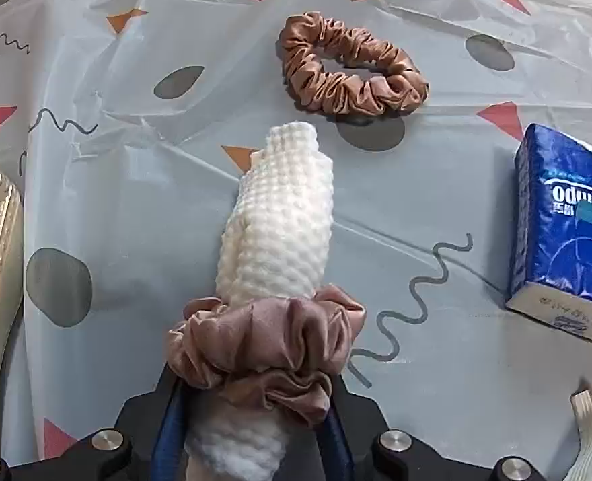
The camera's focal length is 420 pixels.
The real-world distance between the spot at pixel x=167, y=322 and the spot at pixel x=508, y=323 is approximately 4.8 in.
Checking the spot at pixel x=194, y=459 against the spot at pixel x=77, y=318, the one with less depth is the spot at pixel x=194, y=459.
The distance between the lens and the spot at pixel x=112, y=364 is 5.0 in.
